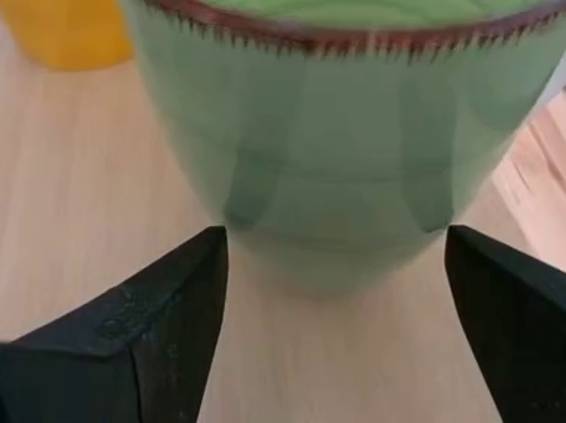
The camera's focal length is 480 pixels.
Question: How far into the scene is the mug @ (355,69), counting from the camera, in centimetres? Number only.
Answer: 6.2

